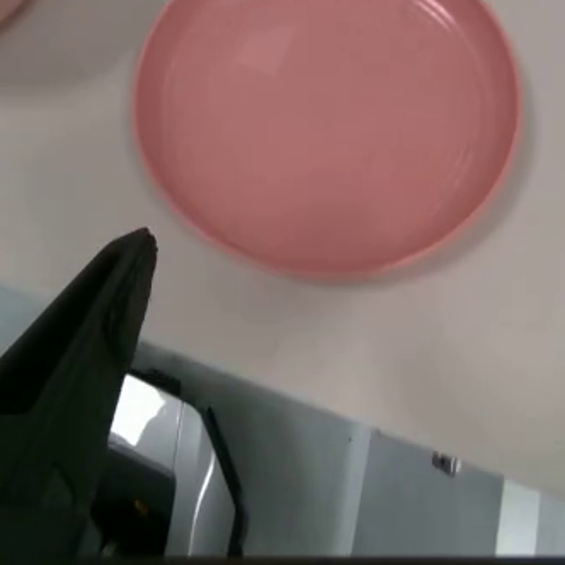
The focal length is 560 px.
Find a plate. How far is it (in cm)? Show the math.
Pixel: (327, 116)
Opposite edges: (135, 116), (519, 116)
Apparent size = 519 - 135 = 384 px
True size ≈ 16.6 cm
Depth = focal length × true size / apparent size = 560 × 16.6 / 384 = 24.2 cm
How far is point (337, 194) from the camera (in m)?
0.246
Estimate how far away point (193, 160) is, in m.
0.249
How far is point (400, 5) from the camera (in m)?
0.259
